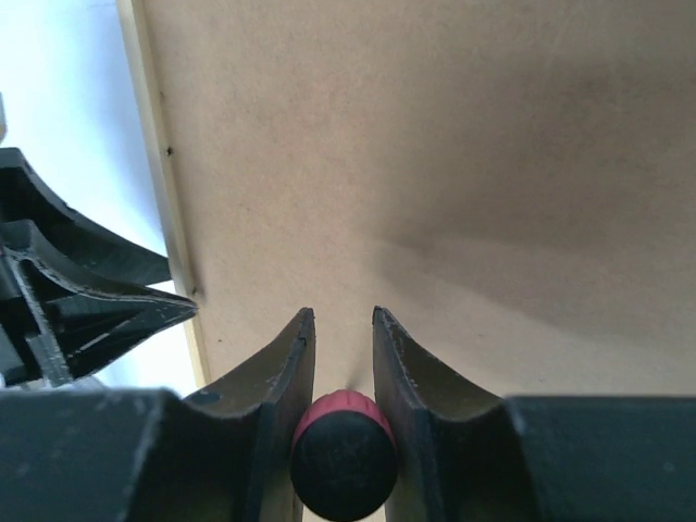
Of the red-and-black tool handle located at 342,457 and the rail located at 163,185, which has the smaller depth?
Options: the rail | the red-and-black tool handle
the red-and-black tool handle
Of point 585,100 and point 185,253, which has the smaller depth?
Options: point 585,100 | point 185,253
point 585,100
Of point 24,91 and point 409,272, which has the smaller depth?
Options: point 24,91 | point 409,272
point 409,272
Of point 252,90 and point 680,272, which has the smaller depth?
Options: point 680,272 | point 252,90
point 680,272
